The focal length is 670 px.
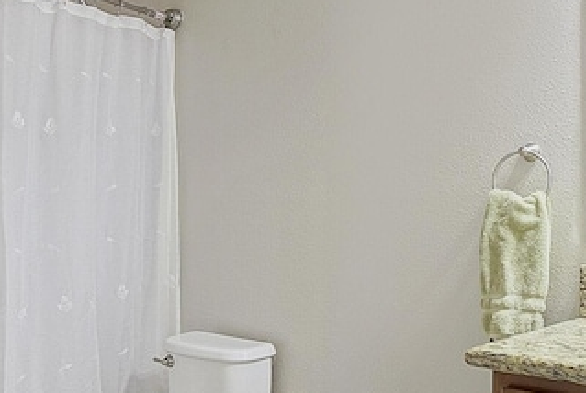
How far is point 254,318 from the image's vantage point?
94.8 inches

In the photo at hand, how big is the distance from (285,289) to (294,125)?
1.82 feet

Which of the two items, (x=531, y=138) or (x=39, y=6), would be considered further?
(x=39, y=6)

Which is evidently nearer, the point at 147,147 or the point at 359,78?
the point at 359,78

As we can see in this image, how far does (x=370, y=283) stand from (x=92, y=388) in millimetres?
1083

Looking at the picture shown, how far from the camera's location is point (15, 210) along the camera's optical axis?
229cm

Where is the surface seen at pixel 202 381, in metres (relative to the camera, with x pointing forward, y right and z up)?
(2.26, -0.29, -0.61)

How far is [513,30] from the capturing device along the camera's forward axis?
1714 mm

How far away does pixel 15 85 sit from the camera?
91.0 inches

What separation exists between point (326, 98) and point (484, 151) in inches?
24.2

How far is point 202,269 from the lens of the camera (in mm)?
2635

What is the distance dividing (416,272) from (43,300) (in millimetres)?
1258

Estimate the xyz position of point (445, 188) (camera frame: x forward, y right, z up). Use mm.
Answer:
(1850, 430, 23)

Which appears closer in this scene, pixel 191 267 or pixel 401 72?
pixel 401 72

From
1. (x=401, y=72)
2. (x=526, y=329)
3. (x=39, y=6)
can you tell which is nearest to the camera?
(x=526, y=329)

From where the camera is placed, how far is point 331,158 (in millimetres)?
2163

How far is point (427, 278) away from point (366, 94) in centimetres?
60

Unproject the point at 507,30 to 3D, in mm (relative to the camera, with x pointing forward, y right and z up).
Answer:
(1725, 565, 436)

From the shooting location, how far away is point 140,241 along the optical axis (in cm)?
261

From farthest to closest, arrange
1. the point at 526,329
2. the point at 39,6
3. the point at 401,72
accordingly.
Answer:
the point at 39,6 → the point at 401,72 → the point at 526,329

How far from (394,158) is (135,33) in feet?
3.92

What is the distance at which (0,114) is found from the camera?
228cm

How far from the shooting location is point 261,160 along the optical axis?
7.88 feet
